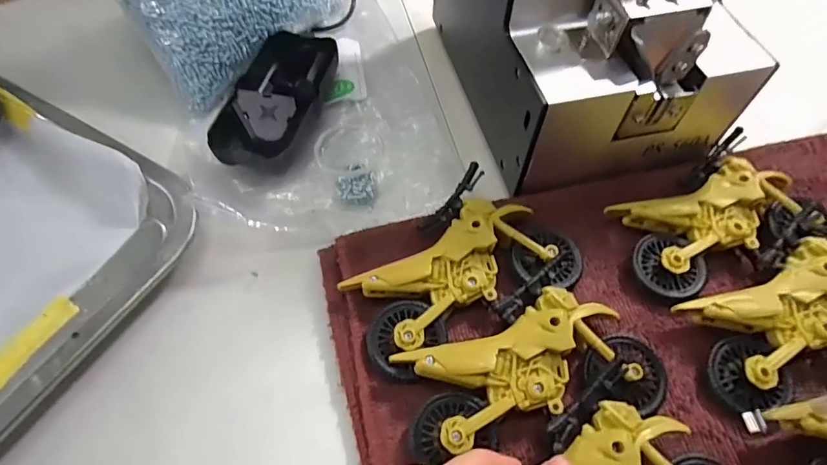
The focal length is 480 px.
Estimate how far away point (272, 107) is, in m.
0.293
